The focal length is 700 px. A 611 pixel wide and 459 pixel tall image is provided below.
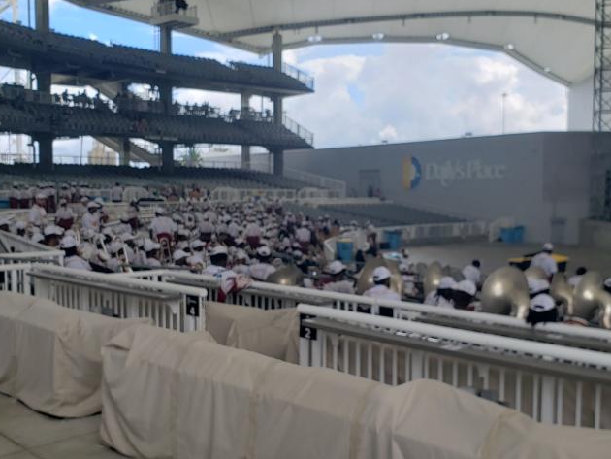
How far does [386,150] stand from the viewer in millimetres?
43773

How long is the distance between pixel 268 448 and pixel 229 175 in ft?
153

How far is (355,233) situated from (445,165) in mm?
18471

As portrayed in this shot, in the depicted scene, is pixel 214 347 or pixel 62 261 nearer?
pixel 214 347

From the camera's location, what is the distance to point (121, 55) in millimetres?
45146

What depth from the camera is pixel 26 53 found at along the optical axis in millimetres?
40337

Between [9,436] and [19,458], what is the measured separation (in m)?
0.51

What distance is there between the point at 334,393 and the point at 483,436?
86 centimetres

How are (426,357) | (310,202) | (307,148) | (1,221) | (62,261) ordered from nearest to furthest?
(426,357) < (62,261) < (1,221) < (310,202) < (307,148)

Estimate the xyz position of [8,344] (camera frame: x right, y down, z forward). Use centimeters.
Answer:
(-255, 99, 614)

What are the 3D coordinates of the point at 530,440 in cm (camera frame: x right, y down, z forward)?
(91, 85, 278)

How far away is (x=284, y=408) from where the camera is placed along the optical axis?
367 centimetres

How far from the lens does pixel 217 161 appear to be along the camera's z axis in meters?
61.7

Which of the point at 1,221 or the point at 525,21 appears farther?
the point at 525,21

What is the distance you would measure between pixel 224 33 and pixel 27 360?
50005 mm

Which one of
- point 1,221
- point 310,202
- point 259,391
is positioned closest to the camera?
point 259,391

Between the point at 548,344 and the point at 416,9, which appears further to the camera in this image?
the point at 416,9

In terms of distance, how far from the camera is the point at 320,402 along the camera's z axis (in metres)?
3.54

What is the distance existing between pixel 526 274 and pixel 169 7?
3830cm

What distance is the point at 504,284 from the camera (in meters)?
8.15

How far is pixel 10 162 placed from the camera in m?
43.1

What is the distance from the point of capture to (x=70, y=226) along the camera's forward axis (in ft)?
61.0

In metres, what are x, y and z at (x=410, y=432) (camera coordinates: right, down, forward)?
(0.47, 0.91, 3.12)
